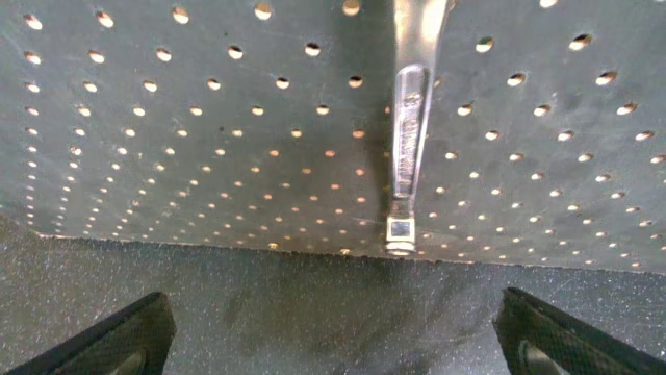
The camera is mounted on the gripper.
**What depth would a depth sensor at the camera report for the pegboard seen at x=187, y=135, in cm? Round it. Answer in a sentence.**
The camera is 15 cm from the pegboard seen at x=187, y=135.

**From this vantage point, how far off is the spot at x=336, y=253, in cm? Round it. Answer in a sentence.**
It's 25 cm away.

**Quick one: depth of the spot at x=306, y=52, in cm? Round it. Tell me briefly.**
About 11 cm.

